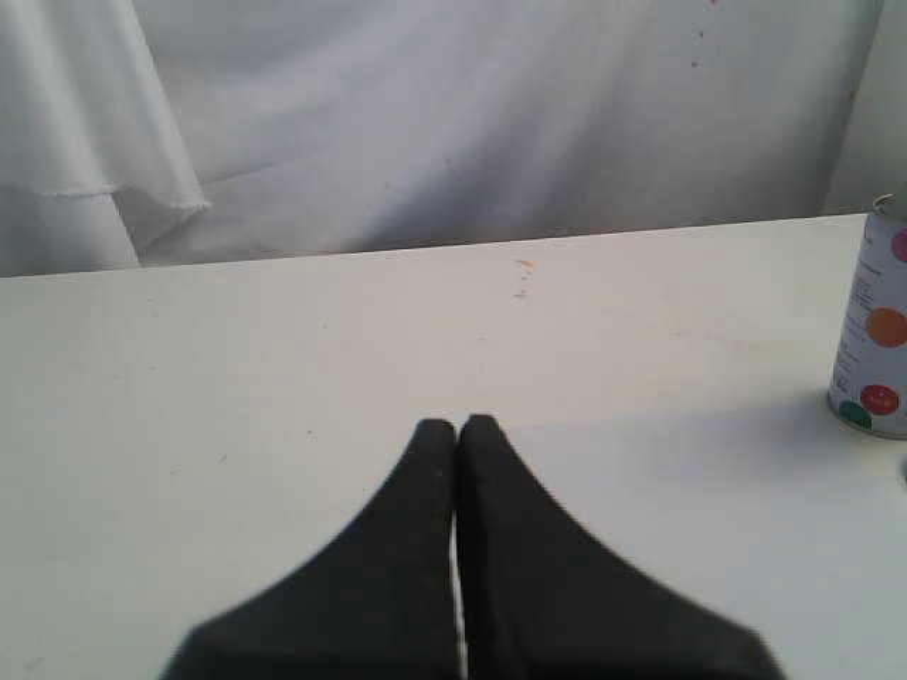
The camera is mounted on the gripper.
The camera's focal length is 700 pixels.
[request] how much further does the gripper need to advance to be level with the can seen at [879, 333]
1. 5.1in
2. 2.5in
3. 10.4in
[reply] 3.
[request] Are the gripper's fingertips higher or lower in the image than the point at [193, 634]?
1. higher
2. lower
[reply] 1.
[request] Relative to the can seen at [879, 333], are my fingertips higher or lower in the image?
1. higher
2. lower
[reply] 2.
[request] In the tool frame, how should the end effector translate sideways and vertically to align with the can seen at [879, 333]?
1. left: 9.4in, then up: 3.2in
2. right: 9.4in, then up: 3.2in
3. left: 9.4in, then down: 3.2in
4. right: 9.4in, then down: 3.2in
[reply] 4.
